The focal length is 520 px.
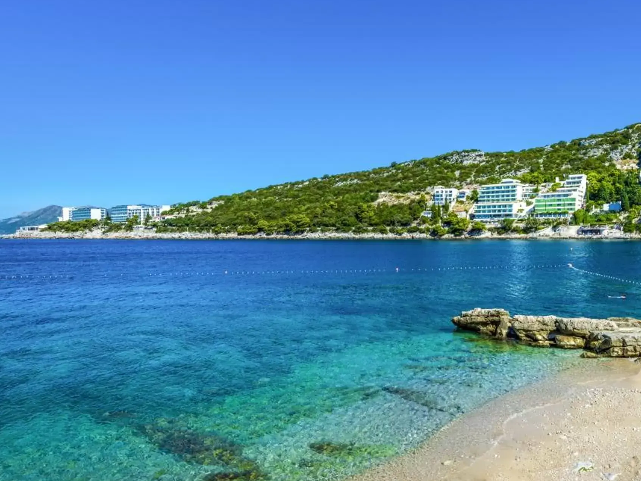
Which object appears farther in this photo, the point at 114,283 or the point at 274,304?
the point at 114,283

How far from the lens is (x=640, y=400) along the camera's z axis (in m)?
15.4

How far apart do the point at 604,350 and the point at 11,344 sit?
2707 centimetres

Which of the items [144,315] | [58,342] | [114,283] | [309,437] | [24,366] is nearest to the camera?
[309,437]

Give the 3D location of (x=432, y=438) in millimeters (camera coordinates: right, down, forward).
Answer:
(2952, 5123, 13692)

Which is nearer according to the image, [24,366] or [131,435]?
[131,435]

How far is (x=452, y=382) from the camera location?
18577 millimetres

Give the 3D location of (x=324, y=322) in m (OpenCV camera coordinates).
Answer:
(0.32, 4.92, 31.84)

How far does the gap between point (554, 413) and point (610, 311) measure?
21.7 metres

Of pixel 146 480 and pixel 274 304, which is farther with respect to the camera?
pixel 274 304

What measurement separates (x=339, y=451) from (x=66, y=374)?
1288cm

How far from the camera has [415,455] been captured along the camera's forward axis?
41.7 feet

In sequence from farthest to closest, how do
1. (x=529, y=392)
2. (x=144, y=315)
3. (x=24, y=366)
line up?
(x=144, y=315), (x=24, y=366), (x=529, y=392)

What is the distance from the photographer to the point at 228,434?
574 inches

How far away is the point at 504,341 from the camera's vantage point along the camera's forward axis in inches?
972

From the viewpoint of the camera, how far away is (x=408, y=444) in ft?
44.0

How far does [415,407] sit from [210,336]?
14.7 meters

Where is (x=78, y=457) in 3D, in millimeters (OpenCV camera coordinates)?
(-5971, 5367, 13526)

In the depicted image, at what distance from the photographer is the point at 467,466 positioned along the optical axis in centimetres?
1178

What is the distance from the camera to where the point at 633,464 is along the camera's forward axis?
440 inches

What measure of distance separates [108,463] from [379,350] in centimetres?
1349

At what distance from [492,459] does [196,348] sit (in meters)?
16.5

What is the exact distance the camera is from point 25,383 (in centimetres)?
1973
